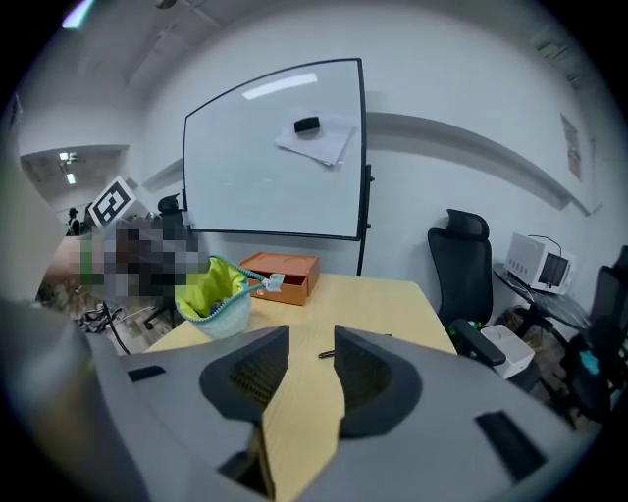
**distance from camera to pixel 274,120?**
Approximately 0.533m

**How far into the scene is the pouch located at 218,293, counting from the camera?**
Approximately 0.205m

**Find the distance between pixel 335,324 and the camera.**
Approximately 0.308m

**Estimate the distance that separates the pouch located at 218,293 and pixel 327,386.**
Approximately 0.219m

